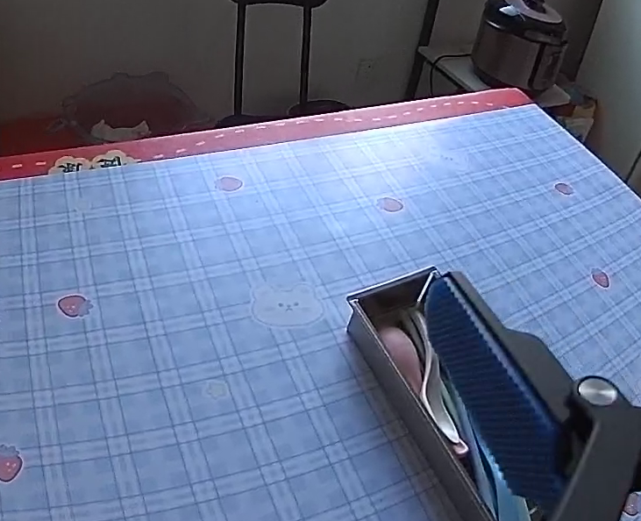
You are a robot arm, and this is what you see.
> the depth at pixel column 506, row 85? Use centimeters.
149.2
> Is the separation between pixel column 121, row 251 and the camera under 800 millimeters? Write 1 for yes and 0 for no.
1
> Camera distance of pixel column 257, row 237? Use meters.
0.543
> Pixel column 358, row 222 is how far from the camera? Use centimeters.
58.5
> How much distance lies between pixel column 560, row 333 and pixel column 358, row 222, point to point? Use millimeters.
253
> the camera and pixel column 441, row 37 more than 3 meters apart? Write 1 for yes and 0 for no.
0
